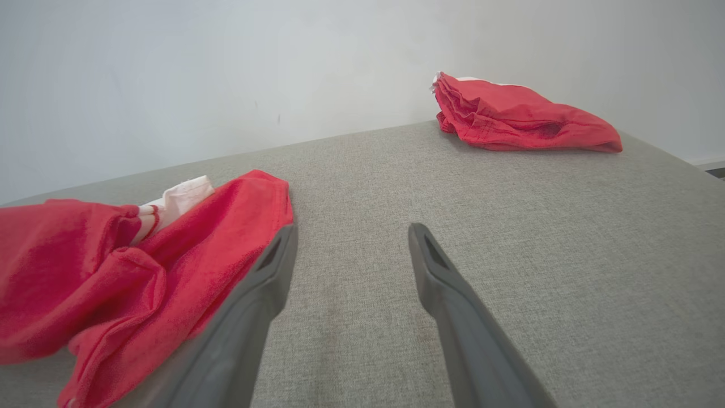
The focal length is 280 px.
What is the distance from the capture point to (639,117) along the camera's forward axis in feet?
1.88

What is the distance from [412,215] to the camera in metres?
0.22

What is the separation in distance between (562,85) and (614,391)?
0.61 m

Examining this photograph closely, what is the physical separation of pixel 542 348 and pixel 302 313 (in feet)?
0.43

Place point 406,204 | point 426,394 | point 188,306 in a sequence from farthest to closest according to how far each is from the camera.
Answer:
point 406,204 → point 188,306 → point 426,394

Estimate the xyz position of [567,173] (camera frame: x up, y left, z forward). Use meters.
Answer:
(0.045, -0.182, 0.239)

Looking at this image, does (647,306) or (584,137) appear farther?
(584,137)

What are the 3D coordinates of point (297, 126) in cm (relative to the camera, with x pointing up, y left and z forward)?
(19.4, 13.0, 54.5)

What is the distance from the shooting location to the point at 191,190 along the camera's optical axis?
194 millimetres

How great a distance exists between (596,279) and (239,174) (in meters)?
0.34

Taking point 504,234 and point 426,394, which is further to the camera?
point 504,234

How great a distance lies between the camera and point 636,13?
464mm

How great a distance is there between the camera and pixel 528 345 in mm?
136

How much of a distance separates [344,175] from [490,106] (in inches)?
6.23

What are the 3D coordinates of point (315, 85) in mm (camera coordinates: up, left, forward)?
(256, 87, 506)

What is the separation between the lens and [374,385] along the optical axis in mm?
132

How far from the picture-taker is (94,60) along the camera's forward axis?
45.4cm

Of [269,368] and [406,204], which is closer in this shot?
[269,368]

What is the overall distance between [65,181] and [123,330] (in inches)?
27.47

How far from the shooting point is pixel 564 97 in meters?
0.54

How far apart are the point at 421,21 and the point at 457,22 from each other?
0.209ft

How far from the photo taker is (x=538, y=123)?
0.27 metres

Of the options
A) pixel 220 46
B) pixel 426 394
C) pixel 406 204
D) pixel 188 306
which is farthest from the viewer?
pixel 220 46
